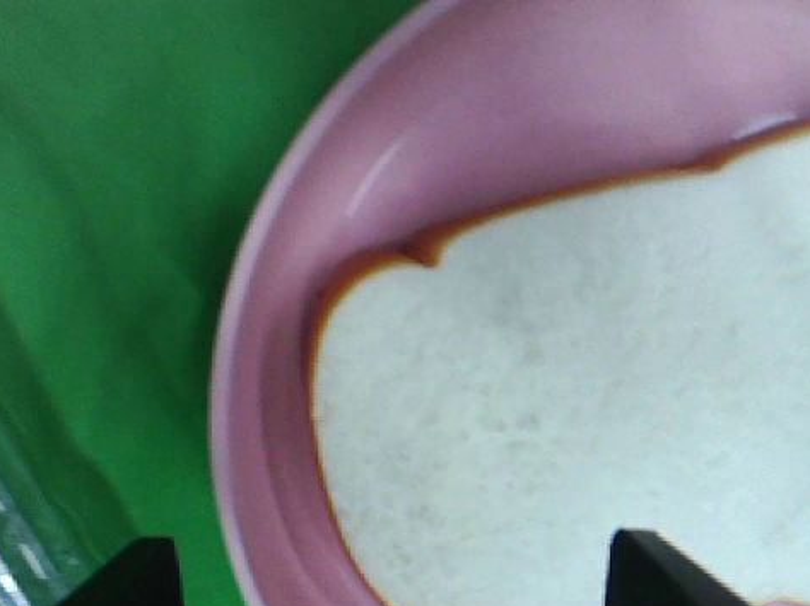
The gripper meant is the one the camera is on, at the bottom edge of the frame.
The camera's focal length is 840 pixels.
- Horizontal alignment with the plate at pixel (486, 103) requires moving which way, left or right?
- Right.
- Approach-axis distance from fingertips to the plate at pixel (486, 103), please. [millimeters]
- 82 millimeters.
